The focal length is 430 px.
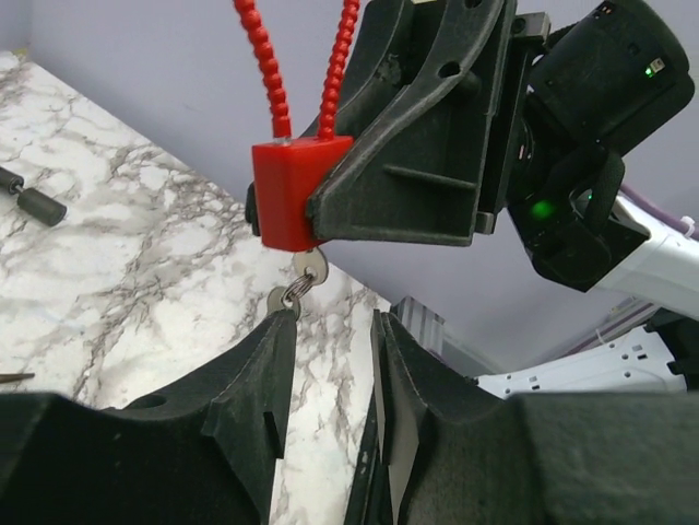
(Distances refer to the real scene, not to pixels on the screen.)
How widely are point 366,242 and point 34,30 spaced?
0.61m

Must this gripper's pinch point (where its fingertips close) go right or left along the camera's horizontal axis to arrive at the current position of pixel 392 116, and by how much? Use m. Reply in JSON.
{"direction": "right", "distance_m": 0.020}

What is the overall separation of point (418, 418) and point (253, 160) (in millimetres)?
88

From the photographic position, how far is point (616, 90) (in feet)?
0.72

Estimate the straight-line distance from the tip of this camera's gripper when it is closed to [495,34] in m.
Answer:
0.12

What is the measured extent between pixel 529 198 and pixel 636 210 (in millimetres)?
92

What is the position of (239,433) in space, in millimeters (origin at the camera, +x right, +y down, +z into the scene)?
(-21, 31, 80)

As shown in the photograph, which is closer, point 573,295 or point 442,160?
point 442,160

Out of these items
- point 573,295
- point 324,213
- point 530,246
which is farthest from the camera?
point 573,295

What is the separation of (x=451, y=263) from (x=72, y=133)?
24.19 inches

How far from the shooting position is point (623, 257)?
280 millimetres

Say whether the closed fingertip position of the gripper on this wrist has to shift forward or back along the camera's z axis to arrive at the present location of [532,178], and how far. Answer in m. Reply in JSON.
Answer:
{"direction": "forward", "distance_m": 0.102}

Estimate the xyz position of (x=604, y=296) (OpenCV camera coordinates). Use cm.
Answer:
(42.9, 5.0, 72.5)

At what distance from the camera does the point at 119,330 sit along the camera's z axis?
46.2 centimetres

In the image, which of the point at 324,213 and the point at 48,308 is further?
the point at 48,308

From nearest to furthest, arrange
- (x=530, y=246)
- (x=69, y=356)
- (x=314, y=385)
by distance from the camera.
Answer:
(x=530, y=246) → (x=69, y=356) → (x=314, y=385)

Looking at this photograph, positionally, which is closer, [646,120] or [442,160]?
[442,160]

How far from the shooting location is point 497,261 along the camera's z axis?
0.73 m

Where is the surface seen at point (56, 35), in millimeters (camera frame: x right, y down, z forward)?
(-455, -356, 649)

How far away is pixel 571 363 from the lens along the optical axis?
17.67 inches

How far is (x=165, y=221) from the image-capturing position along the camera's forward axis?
0.60 meters

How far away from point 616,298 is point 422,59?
2.291 feet

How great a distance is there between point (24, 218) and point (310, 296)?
14.71 inches

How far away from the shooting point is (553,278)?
0.933 ft

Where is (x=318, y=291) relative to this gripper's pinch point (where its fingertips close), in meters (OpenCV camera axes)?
(-0.049, 0.019, 0.535)

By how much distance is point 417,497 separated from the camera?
0.07 meters

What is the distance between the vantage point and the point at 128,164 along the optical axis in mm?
625
